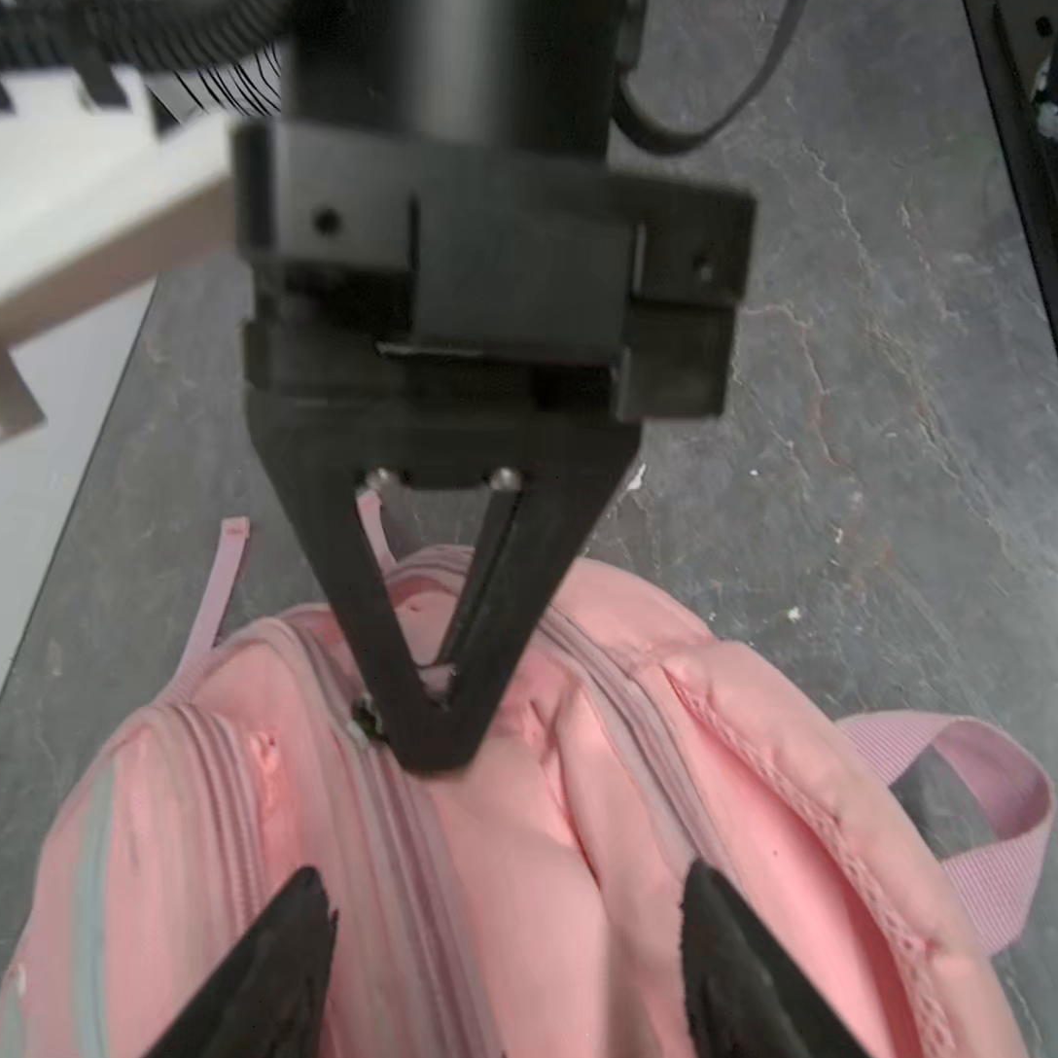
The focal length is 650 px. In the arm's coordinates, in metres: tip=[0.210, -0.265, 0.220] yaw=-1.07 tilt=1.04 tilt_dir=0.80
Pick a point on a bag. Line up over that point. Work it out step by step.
Bag: pixel (505, 874)
Where the gripper would land: (610, 900)
Offset right in the picture ≈ -0.019 m
Offset up in the picture ≈ 0.005 m
Picture right, in the arm's axes = (cos(yaw), sin(yaw)) = (cos(-1.07), sin(-1.07)) = (0.480, -0.877)
Picture up, in the arm's axes = (-sin(yaw), cos(yaw)) = (0.877, 0.480)
Move = offset right × picture right + offset up × picture up = -0.019 × (0.480, -0.877) + 0.005 × (0.877, 0.480) = (-0.005, 0.019) m
Target = tip + move = (0.210, -0.265) + (-0.005, 0.019) = (0.205, -0.246) m
Length of the move = √((-0.005)² + 0.019²) = 0.01965 m
Already lined up (within 0.02 m)? 0.01965 < 0.02, so yes
